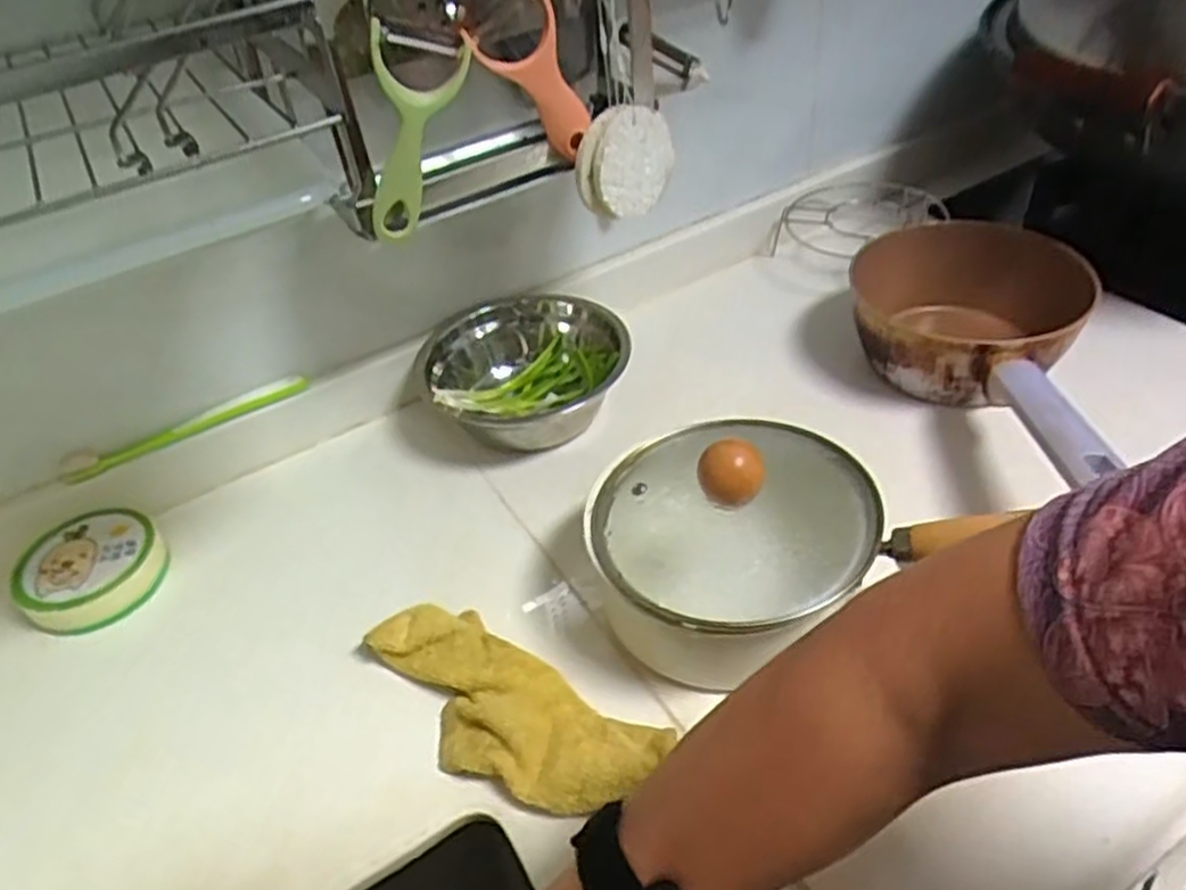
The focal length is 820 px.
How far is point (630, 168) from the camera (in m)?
0.58
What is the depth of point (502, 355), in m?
0.65
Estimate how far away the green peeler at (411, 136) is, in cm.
50.9
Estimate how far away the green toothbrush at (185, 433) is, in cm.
65.3
